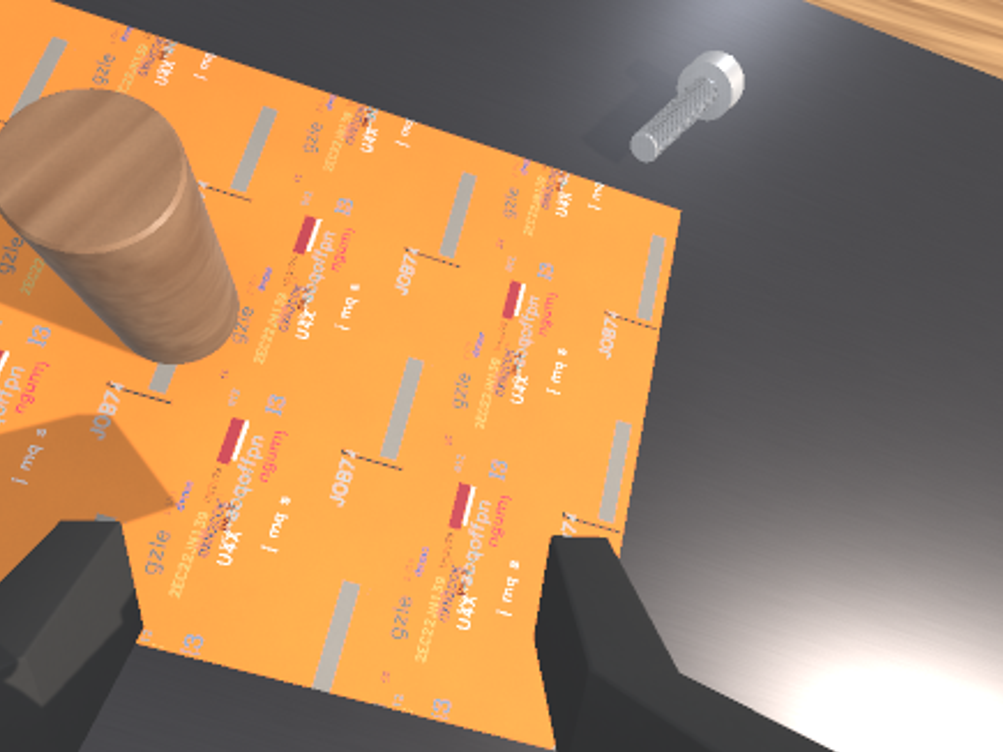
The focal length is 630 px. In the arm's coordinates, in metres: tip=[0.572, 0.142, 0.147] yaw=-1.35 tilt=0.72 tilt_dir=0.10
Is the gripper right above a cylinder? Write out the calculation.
Cylinder: pixel (118, 220)
Where the gripper would land if lowered vertically: (339, 576)
Offset right in the image ≈ -0.043 m
Offset up in the image ≈ 0.062 m
Image right, in the arm's axes = (cos(yaw), sin(yaw)) = (cos(-1.35), sin(-1.35)) = (0.219, -0.976)
Image up, in the arm's axes = (-sin(yaw), cos(yaw)) = (0.976, 0.219)
Move = offset right × image right + offset up × image up = -0.043 × (0.219, -0.976) + 0.062 × (0.976, 0.219) = (0.051, 0.056) m
Goal = tip + move = (0.572, 0.142) + (0.051, 0.056) = (0.623, 0.198) m
Length of the move = √(0.051² + 0.056²) = 0.076 m
Lined up (within 0.02 m)? 0.076 ≥ 0.02, so no
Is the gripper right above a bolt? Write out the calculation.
Bolt: pixel (702, 95)
Where the gripper would land if lowered vertically: (339, 576)
Offset right in the image ≈ 0.121 m
Offset up in the image ≈ 0.176 m
Image right, in the arm's axes = (cos(yaw), sin(yaw)) = (cos(-1.35), sin(-1.35)) = (0.219, -0.976)
Image up, in the arm's axes = (-sin(yaw), cos(yaw)) = (0.976, 0.219)
Move = offset right × image right + offset up × image up = 0.121 × (0.219, -0.976) + 0.176 × (0.976, 0.219) = (0.198, -0.080) m
Goal = tip + move = (0.572, 0.142) + (0.198, -0.080) = (0.770, 0.062) m
Length of the move = √(0.198² + (-0.080)²) = 0.214 m
Lined up (within 0.02 m)? 0.214 ≥ 0.02, so no
